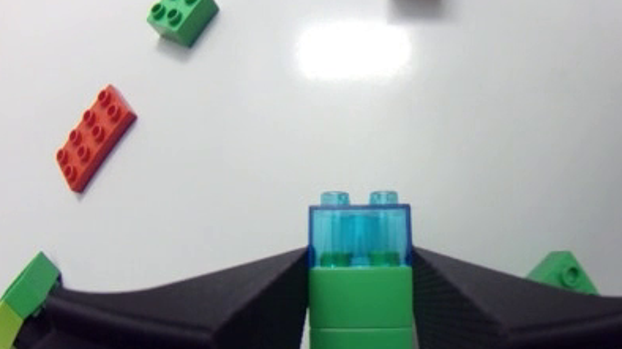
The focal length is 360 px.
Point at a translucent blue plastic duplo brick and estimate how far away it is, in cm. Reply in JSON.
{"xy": [359, 234], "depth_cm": 10.5}
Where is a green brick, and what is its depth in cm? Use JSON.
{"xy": [187, 8], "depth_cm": 17.6}
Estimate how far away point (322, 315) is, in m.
0.101
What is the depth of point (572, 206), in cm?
15.3
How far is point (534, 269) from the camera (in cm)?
14.6
